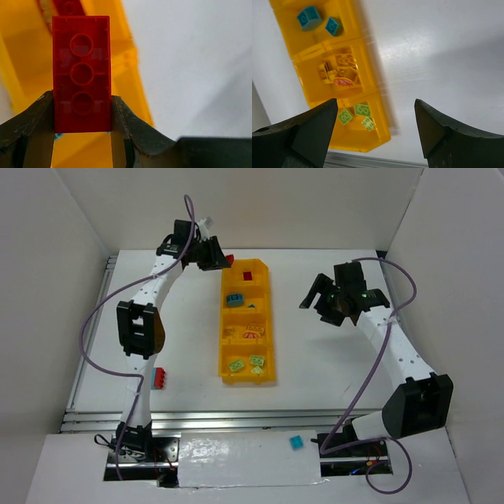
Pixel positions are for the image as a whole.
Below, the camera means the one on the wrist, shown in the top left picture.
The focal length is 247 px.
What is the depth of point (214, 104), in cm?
51.3
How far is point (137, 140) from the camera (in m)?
0.078
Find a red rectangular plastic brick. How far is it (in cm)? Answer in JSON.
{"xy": [81, 73], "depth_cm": 13.5}
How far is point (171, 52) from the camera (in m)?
0.424
